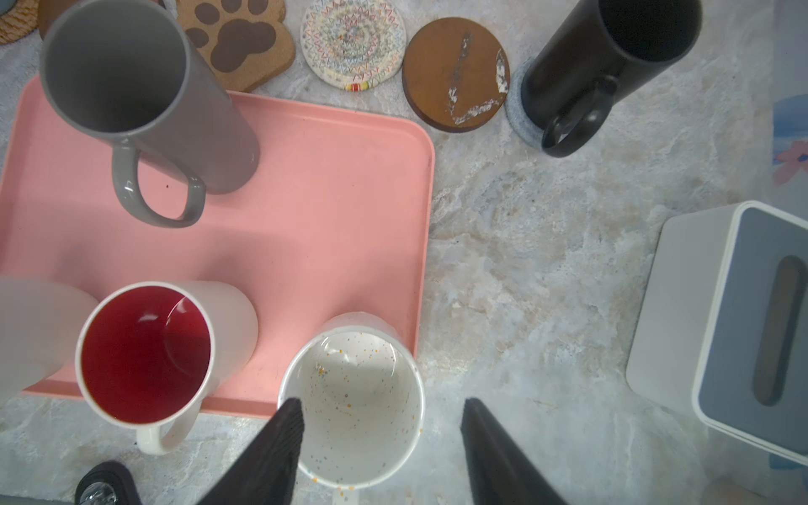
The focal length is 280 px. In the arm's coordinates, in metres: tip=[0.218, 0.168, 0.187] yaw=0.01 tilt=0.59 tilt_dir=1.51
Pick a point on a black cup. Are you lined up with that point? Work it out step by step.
Black cup: pixel (602, 60)
Going straight down, the gripper lands at: (371, 335)
Offset right in the image ≈ 0.166 m
Offset up in the image ≈ 0.192 m
Image right, in the arm's axes = (cos(yaw), sin(yaw)) = (cos(0.01), sin(0.01)) = (1.000, 0.010)
Image up, in the arm's axes = (-sin(yaw), cos(yaw)) = (-0.010, 1.000)
Move = offset right × image right + offset up × image up = 0.166 × (1.000, 0.010) + 0.192 × (-0.010, 1.000) = (0.164, 0.194) m
Target = tip + move = (0.218, 0.168) + (0.164, 0.194) = (0.382, 0.362) m
Distance to move = √(0.164² + 0.194²) = 0.254 m
Lined up (within 0.02 m)? 0.254 ≥ 0.02, so no
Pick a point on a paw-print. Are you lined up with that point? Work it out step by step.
Paw-print: pixel (237, 32)
Going straight down, the gripper lands at: (371, 335)
Offset right in the image ≈ -0.131 m
Offset up in the image ≈ 0.274 m
Image right, in the arm's axes = (cos(yaw), sin(yaw)) = (cos(0.01), sin(0.01)) = (1.000, 0.010)
Image up, in the arm's axes = (-sin(yaw), cos(yaw)) = (-0.010, 1.000)
Move = offset right × image right + offset up × image up = -0.131 × (1.000, 0.010) + 0.274 × (-0.010, 1.000) = (-0.134, 0.273) m
Target = tip + move = (0.218, 0.168) + (-0.134, 0.273) = (0.084, 0.441) m
Distance to move = √((-0.134)² + 0.273²) = 0.304 m
Lined up (within 0.02 m)? 0.304 ≥ 0.02, so no
